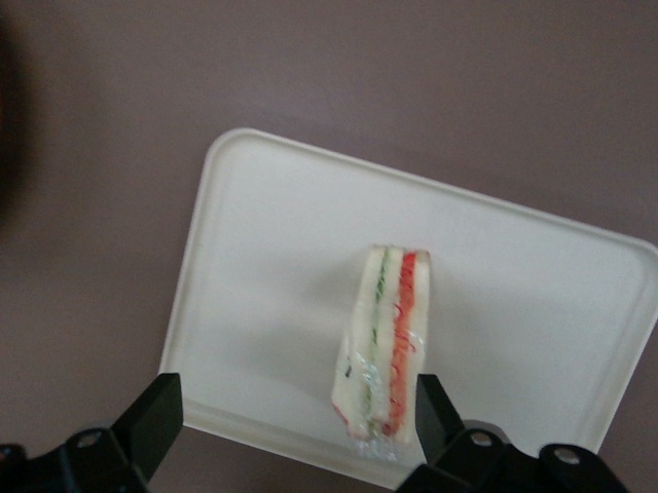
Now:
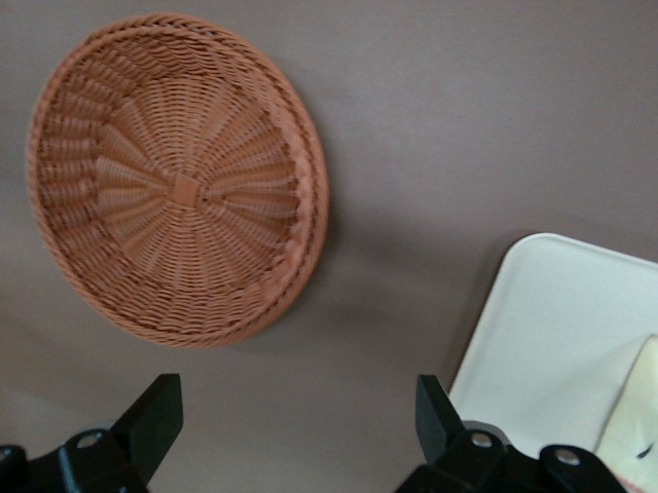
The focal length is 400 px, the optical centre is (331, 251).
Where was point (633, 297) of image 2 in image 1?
[347, 204]
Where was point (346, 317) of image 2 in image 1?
[57, 244]
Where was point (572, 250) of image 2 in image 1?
[279, 153]
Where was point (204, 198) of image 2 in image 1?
out of view
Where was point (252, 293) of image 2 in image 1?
out of view
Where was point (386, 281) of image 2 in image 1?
[94, 199]
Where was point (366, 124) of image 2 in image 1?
[53, 15]
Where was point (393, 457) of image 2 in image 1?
hidden
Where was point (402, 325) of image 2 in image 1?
[117, 249]
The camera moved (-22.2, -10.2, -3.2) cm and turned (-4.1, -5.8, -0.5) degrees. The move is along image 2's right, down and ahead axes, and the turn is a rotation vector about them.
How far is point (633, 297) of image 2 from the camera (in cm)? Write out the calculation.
Same point in image 1: (347, 204)
Lens distortion: small
Without the rotation = (347, 204) rotated by (4.1, 5.8, 0.5) degrees = (389, 174)
Parallax in x = 389 - 633 = -244 px
Pixels from centre = 389 - 331 = 58 px
Depth = (focal length × move right - pixels from centre × move ahead) / parallax = (400 × (-22.2) - 58 × (-3.2)) / (-244) = (-8880 - (-185.6)) / (-244) = -8694.4 / (-244) = 35.6 cm
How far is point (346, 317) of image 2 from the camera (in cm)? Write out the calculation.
Same point in image 1: (57, 244)
Lens distortion: small
Without the rotation = (57, 244) rotated by (4.1, 5.8, 0.5) degrees = (112, 214)
Parallax in x = 112 - 346 = -234 px
Pixels from centre = 112 - 331 = -219 px
Depth = (focal length × move right - pixels from centre × move ahead) / parallax = (400 × (-22.2) - (-219) × (-3.2)) / (-234) = (-8880 - 700.8) / (-234) = -9580.8 / (-234) = 40.9 cm
